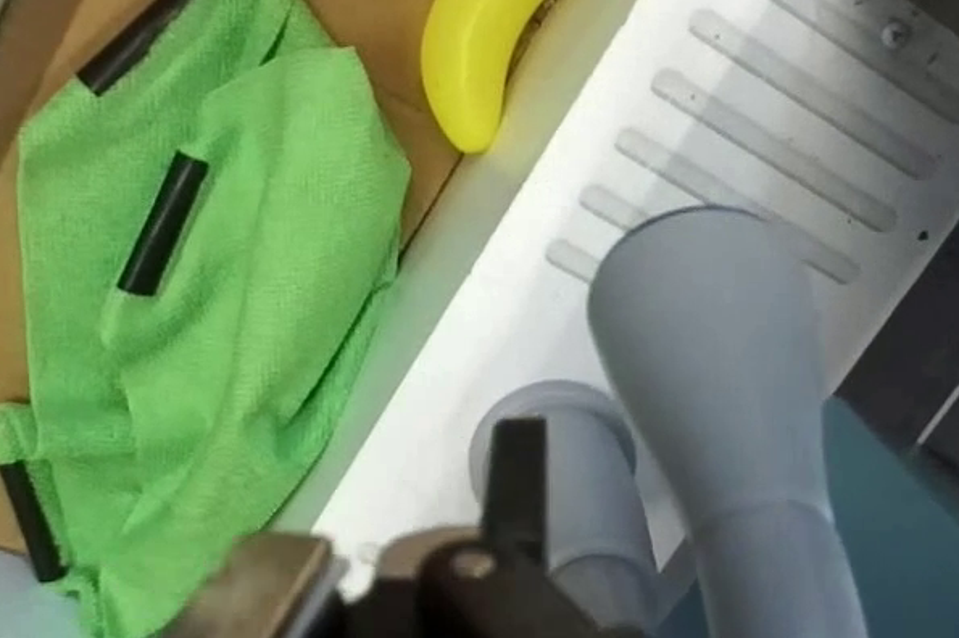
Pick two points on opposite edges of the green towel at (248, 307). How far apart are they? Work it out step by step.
Actual size ≈ 11.9 cm
Endpoints: (22, 284), (378, 321)
Size in pixels = sqrt((378 - 22)^2 + (321 - 284)^2) = 358 px
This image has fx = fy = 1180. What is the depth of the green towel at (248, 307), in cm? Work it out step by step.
Distance = focal length * actual size / size in pixels = 1180 * 11.9 / 358 = 39.2 cm
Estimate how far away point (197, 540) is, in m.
0.39
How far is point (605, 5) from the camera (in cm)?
33.6
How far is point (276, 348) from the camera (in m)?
0.37
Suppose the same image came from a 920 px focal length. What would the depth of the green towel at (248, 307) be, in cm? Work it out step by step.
Distance = focal length * actual size / size in pixels = 920 * 11.9 / 358 = 30.6 cm
